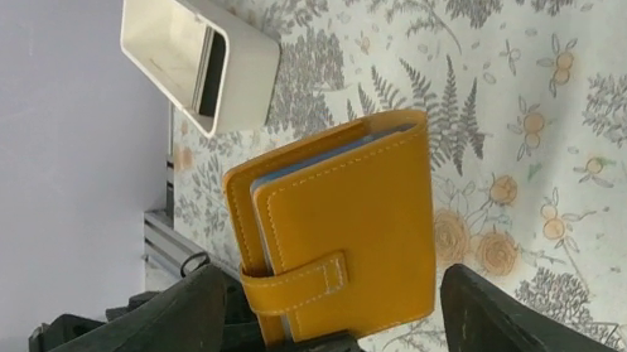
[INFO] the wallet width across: 0.08 meters
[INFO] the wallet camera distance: 0.20 meters
